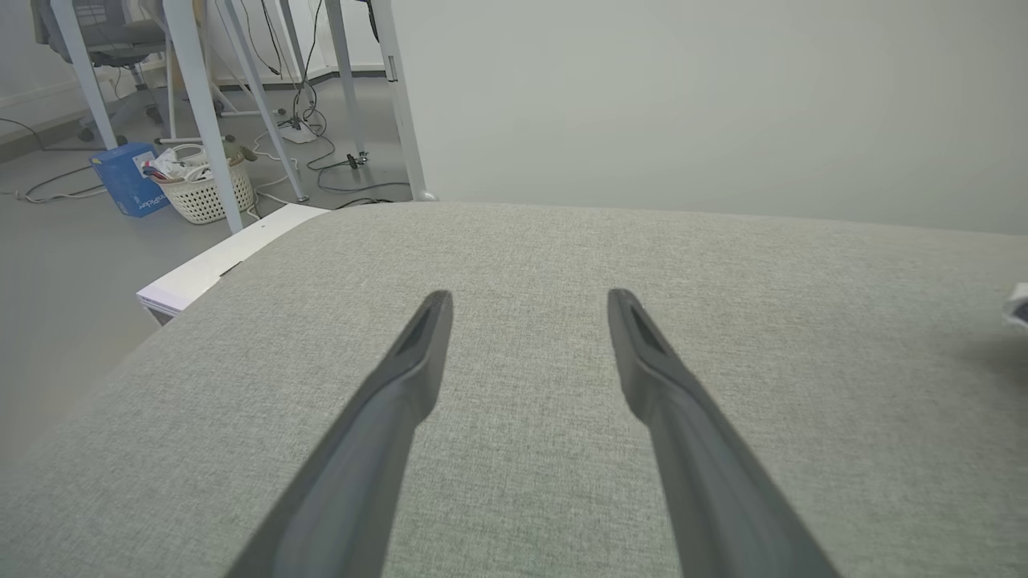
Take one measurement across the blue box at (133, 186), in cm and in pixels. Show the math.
Physical size: about 21.2 cm
Edge pixels: (119, 146), (143, 215)
Size in the image = sqrt((143 - 119)^2 + (215 - 146)^2) = 73 px
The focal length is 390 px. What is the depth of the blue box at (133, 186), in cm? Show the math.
Depth = focal length * physical size / size in the image = 390 * 21.2 / 73 = 113.3 cm
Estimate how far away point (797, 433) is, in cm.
17.0
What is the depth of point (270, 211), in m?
1.185
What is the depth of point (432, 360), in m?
0.081
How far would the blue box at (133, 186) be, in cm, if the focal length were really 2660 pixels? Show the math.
Depth = focal length * physical size / size in the image = 2660 * 21.2 / 73 = 772.5 cm
